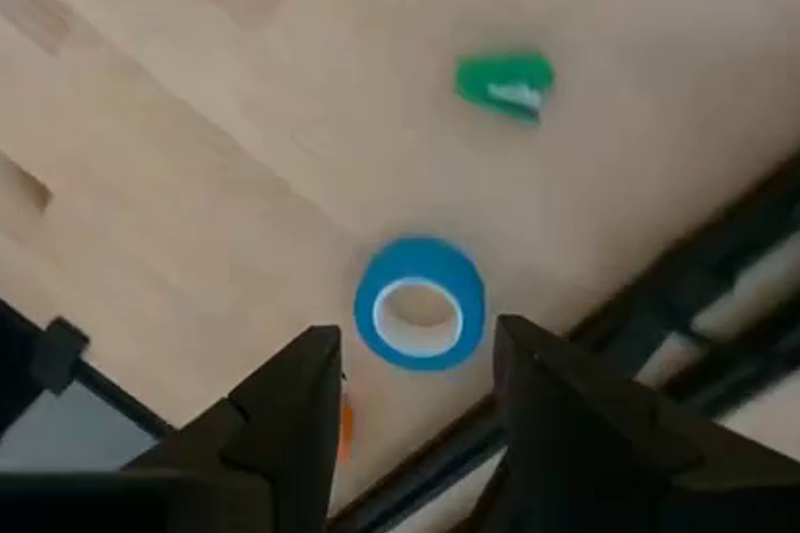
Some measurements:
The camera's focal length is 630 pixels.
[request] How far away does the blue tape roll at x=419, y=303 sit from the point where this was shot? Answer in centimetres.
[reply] Maybe 31.9 cm.
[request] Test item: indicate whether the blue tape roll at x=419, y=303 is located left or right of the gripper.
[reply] Looks like right.
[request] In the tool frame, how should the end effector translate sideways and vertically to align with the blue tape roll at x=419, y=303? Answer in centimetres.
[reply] It's 2.2 cm to the right and 8.8 cm down in the gripper's frame.
